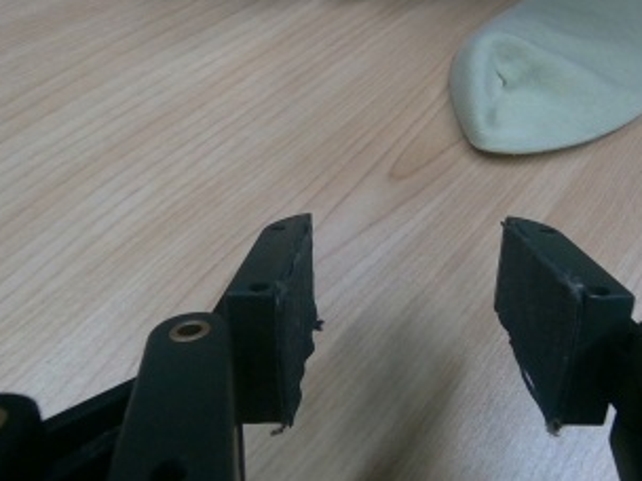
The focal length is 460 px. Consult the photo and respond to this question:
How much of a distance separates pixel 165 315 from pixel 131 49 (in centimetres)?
12.1

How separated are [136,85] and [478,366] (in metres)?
0.156

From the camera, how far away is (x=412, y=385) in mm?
115

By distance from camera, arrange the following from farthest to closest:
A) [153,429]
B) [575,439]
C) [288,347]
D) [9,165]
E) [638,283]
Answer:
[9,165] → [638,283] → [575,439] → [288,347] → [153,429]

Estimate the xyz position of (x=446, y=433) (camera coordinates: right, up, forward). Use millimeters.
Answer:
(30, -47, 108)

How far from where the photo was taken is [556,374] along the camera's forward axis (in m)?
0.073

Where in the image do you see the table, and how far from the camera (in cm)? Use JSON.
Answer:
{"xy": [129, 121], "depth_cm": 16.9}

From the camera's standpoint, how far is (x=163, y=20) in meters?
0.202

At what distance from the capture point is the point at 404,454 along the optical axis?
0.106 m

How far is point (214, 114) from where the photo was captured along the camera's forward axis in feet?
0.557

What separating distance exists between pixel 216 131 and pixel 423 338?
101mm

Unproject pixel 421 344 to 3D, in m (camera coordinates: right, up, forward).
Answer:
(0.027, -0.028, 0.121)

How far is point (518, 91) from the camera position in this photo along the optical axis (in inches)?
6.75

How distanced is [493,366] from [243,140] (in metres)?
0.109

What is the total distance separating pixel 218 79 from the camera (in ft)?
0.591

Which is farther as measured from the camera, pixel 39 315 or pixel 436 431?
pixel 39 315

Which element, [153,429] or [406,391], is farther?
[406,391]

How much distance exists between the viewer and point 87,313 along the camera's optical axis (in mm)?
129
